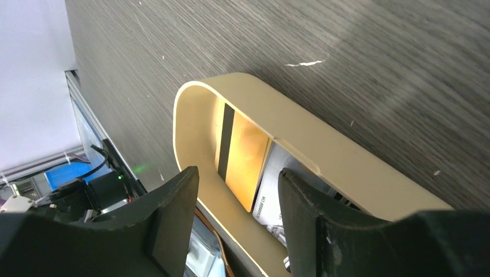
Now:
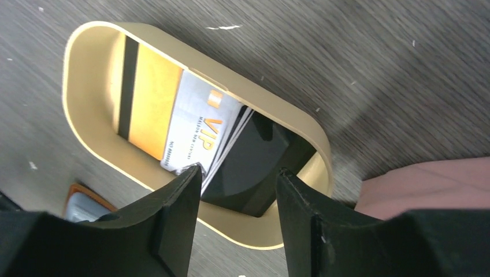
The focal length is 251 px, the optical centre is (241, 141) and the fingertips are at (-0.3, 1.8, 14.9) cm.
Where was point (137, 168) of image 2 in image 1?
[228, 215]
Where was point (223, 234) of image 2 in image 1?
out of view
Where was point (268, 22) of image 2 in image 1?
[358, 54]
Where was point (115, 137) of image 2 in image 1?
[215, 174]
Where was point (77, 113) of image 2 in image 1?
[184, 148]
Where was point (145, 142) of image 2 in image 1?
[237, 189]
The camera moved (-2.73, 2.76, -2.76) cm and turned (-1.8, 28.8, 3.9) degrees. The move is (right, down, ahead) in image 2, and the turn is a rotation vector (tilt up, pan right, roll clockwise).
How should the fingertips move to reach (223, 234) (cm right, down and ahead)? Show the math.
Match in image 1: out of view, so can't triangulate
Depth by eye ≈ 18.3 cm
Right of the camera = (x - centre x) · depth / focal length = (223 - 241) · 18.3 / 251 = -1.3 cm
Down from the camera = (y - centre y) · depth / focal length = (234 - 141) · 18.3 / 251 = 6.8 cm
From the fingertips = (right, down, depth) - fingertips = (-1.3, 6.8, 18.3) - (-0.3, 1.8, 14.9) = (-1.0, 5.0, 3.4) cm
Between the fingers? no
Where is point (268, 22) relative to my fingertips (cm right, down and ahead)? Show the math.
Match in image 1: (358, 54)
Lens distortion: small
With the camera's turn undone = (358, 54) rotated by (1.8, -28.8, -3.9) degrees = (219, 50)
Parallax in x = 219 - 268 = -49 px
Pixels from centre = 219 - 241 = -22 px
Depth = (focal length · move right - pixels from centre · move ahead) / parallax = (251 · (-2.73) - (-22) · (-2.76)) / (-49) = (-685.23 - 60.72) / (-49) = -745.95 / (-49) = 15.2 cm
Right of the camera = (x - centre x) · depth / focal length = (268 - 241) · 15.2 / 251 = 1.6 cm
Down from the camera = (y - centre y) · depth / focal length = (22 - 141) · 15.2 / 251 = -7.2 cm
From the fingertips = (right, down, depth) - fingertips = (1.6, -7.2, 15.2) - (-0.3, 1.8, 14.9) = (1.9, -9.0, 0.3) cm
Between the fingers? no
